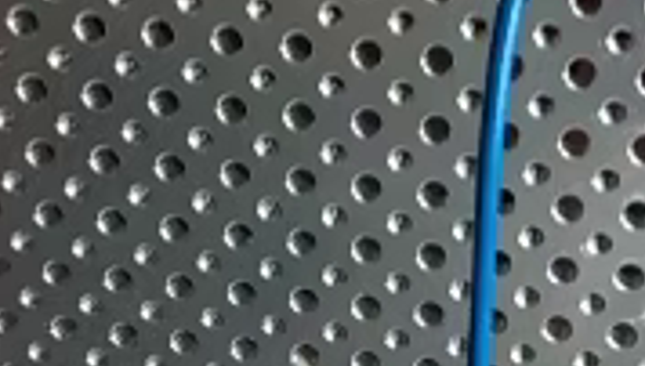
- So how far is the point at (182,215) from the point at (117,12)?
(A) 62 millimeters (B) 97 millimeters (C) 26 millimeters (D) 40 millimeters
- (A)
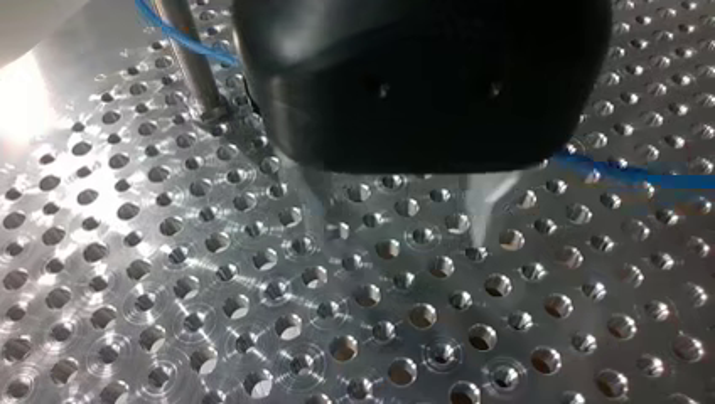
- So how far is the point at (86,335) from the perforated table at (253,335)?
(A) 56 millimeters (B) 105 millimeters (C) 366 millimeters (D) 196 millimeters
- (A)
